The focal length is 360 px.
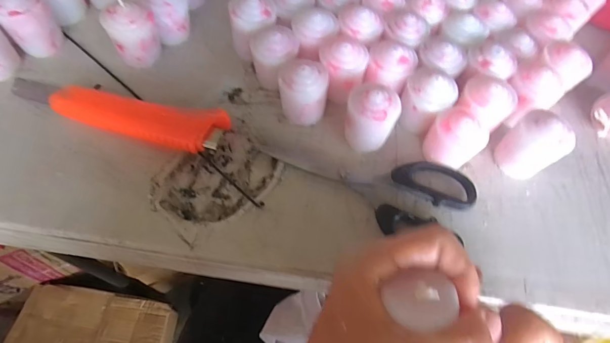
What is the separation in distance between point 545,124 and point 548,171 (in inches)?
2.26

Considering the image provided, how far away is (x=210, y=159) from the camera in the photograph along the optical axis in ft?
0.919

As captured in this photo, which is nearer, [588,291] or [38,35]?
[588,291]

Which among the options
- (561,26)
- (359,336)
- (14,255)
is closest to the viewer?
(359,336)

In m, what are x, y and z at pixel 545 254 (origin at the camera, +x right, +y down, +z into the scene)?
(0.176, 0.061, 0.263)

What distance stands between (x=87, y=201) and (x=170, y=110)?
0.295ft

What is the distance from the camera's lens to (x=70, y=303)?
2.495 ft

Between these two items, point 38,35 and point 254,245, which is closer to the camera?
point 254,245

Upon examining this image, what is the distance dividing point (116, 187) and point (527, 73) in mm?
327

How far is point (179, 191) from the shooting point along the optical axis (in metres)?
0.266

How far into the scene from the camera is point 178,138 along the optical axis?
26.4 cm

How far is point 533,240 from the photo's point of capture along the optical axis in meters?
0.267

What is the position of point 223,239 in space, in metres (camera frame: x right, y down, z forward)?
(-0.057, 0.047, 0.250)

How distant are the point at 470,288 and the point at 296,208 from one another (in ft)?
0.433

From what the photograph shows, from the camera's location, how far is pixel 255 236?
25.1 cm

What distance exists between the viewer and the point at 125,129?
10.69 inches

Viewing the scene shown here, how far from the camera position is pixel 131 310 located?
76.1 centimetres

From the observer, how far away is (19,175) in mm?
271

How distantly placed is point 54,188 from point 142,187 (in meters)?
0.068

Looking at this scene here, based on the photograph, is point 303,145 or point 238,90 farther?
point 238,90

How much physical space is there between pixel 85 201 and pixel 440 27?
1.039 ft

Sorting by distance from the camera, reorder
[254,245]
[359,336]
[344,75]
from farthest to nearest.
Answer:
[344,75] → [254,245] → [359,336]

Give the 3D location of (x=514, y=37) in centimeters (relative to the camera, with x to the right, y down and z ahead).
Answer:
(17.8, -11.3, 30.4)
